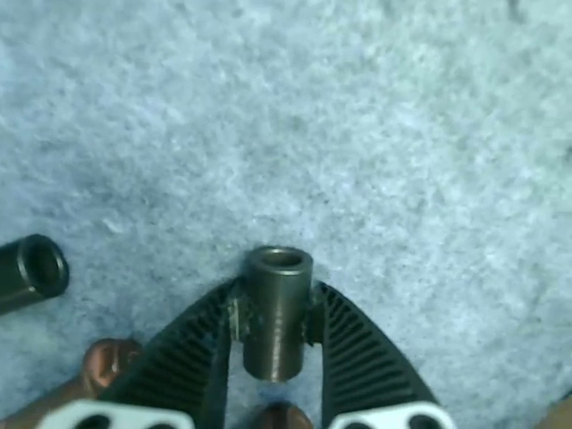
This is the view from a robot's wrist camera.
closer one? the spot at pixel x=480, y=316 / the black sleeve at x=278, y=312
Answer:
The black sleeve at x=278, y=312
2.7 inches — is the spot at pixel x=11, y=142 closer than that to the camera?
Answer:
Nope
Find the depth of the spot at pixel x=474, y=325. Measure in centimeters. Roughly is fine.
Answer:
About 13 centimeters
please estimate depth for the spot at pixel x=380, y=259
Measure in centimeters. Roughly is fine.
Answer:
About 12 centimeters
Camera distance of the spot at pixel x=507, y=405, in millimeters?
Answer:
About 137 millimeters
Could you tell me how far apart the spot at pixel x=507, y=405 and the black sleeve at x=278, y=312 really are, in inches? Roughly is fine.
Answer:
About 4 inches
